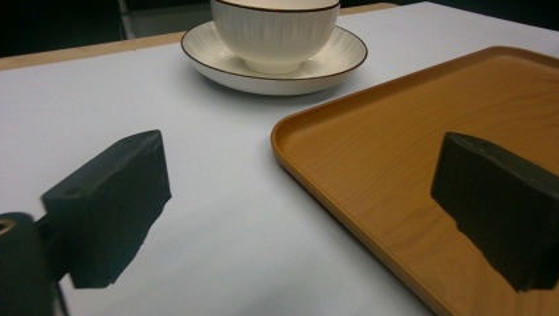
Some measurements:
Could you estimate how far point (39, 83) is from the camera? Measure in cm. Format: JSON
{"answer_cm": 27}
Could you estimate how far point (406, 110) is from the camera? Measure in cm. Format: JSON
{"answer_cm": 25}
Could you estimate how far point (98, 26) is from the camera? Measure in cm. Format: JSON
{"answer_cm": 130}
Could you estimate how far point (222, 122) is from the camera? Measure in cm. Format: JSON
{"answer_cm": 23}
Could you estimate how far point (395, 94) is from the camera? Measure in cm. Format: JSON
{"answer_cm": 27}
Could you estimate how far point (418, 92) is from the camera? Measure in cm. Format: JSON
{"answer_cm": 28}
